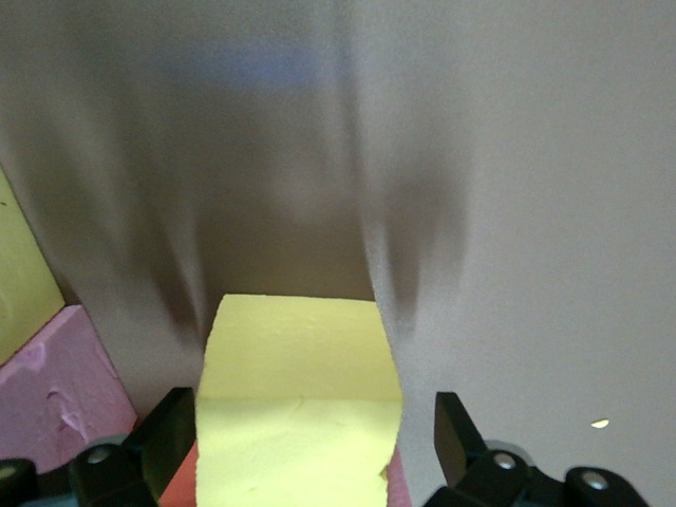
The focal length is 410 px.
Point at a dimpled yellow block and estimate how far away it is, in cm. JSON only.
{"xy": [301, 404], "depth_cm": 11.5}
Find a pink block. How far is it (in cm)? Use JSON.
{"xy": [64, 400], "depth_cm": 14.6}
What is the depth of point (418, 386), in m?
0.190
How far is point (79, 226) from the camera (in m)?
0.150
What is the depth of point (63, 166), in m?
0.141
